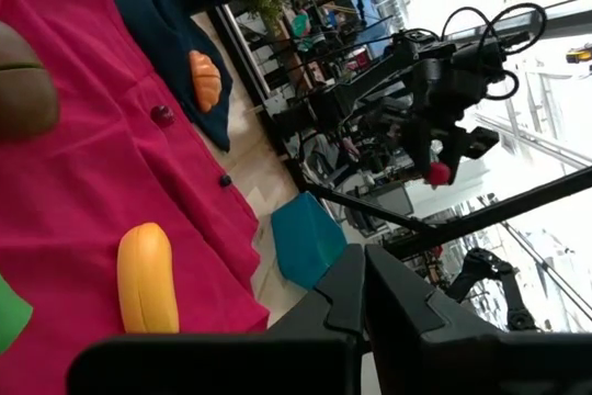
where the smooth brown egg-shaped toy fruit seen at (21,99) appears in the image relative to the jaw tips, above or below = above
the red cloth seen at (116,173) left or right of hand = left
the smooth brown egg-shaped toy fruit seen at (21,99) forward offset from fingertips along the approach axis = 9.3 centimeters
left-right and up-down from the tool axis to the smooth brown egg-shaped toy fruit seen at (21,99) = 17.5 centimeters left, 4.2 centimeters up
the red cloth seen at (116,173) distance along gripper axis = 16.5 centimeters
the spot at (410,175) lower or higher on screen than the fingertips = higher
